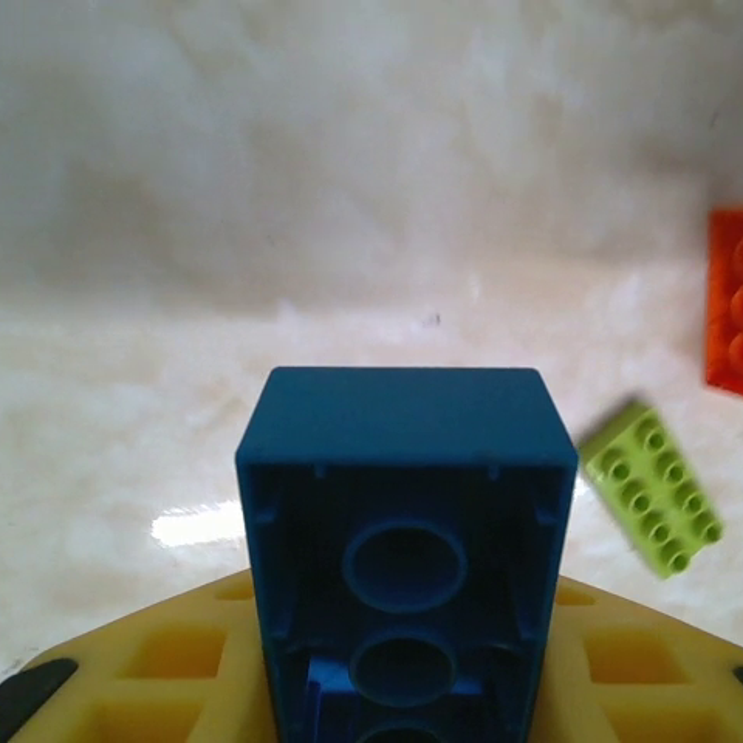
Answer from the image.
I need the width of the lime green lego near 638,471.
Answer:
Around 0.031 metres.
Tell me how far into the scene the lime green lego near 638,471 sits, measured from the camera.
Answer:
Around 0.210 metres.
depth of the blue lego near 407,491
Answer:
Around 0.062 metres.
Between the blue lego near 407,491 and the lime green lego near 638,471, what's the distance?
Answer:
Around 0.170 metres.
